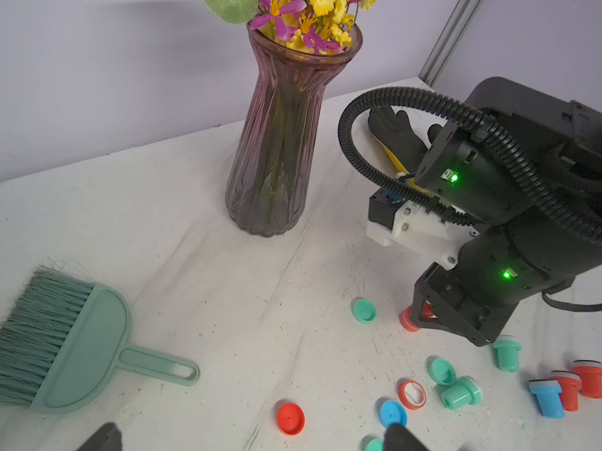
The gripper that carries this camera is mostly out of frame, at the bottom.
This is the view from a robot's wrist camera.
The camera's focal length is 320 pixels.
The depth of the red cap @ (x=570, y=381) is 342mm.
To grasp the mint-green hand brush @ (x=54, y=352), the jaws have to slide left.
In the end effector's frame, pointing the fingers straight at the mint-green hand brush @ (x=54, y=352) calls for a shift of 189mm left and 118mm down.
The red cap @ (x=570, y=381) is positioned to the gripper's right.
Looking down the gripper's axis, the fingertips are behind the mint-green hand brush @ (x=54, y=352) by 167mm.
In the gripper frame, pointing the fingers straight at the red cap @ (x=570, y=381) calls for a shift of 339mm right and 175mm down.
